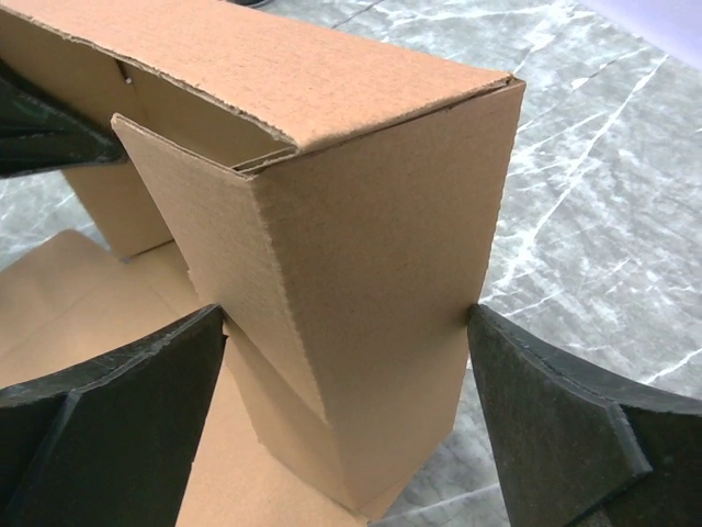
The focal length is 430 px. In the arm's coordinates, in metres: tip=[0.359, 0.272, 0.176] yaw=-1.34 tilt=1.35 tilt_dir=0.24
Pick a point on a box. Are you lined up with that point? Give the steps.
Box: pixel (315, 172)
Where the gripper would land if lowered straight down: (343, 314)
Error right in the image ≈ 0.003 m
Error up in the image ≈ -0.001 m
Image right, in the arm's axes = (cos(yaw), sin(yaw)) = (cos(-1.34), sin(-1.34)) = (0.229, -0.973)
Image up, in the arm's axes = (-sin(yaw), cos(yaw)) = (0.973, 0.229)
Move = error right * image right + error up * image up = 0.003 * (0.229, -0.973) + (-0.001) * (0.973, 0.229) = (0.000, -0.003) m
New position = tip + move = (0.359, 0.272) + (0.000, -0.003) = (0.359, 0.269) m
Length of the move = sqrt(0.000^2 + (-0.003)^2) = 0.003 m
Lined up (within 0.02 m)? 0.003 < 0.02, so yes
